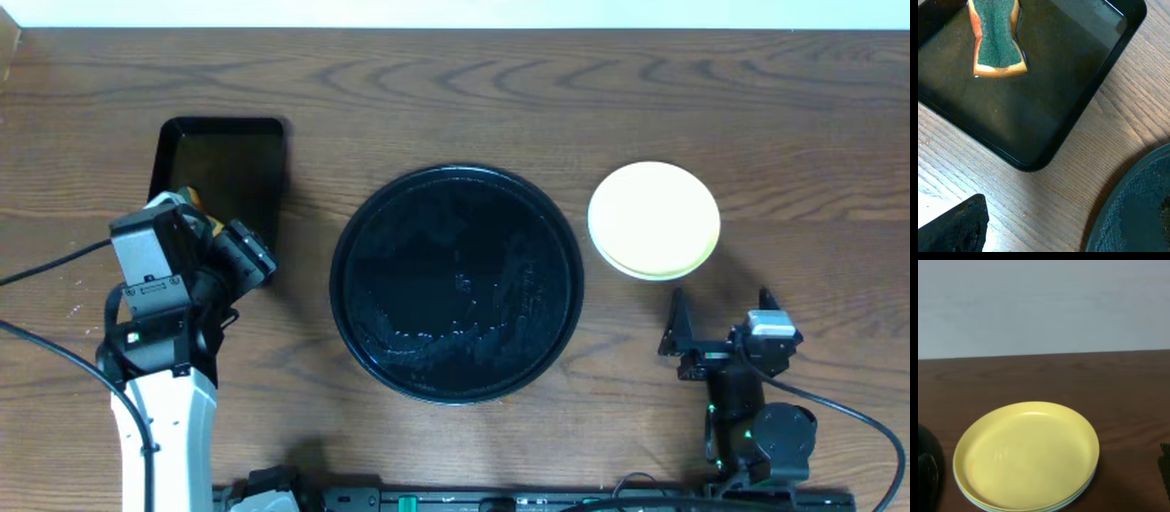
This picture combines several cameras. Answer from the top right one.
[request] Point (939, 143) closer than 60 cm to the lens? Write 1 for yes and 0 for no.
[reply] 1
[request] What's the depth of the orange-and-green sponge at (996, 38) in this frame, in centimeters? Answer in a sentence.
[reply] The camera sees the orange-and-green sponge at (996, 38) at a depth of 24.9 cm.
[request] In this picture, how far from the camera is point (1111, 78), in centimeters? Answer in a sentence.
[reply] From the lens, point (1111, 78) is about 29.9 cm away.
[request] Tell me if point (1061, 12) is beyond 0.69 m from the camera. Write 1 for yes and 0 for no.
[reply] 0
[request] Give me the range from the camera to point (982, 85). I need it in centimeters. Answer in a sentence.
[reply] The z-distance from the camera to point (982, 85) is 26.6 cm.
